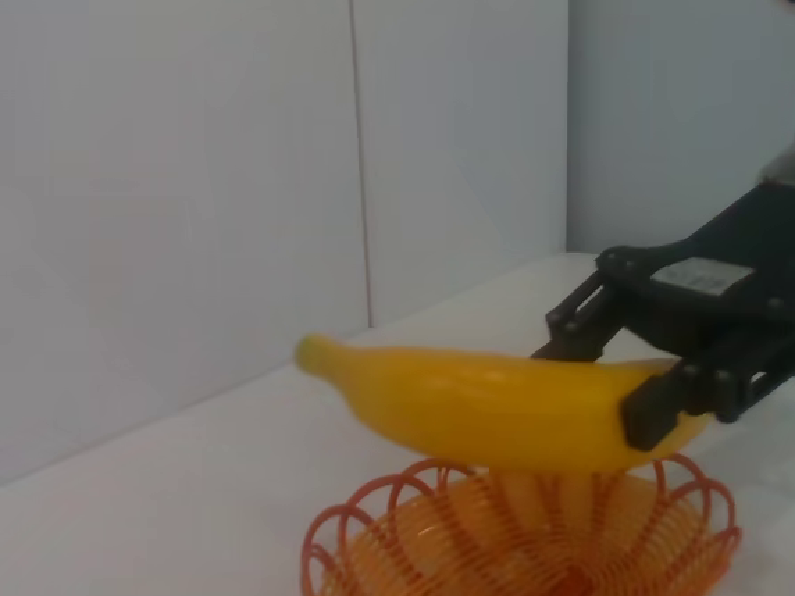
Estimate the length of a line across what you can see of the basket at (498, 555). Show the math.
Physical span ~ 14.9 cm
Edge pixels: (303, 547), (735, 547)
Apparent span = 735 - 303 = 432 px
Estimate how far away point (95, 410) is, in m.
0.488
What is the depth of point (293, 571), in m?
0.365
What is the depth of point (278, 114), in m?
0.562
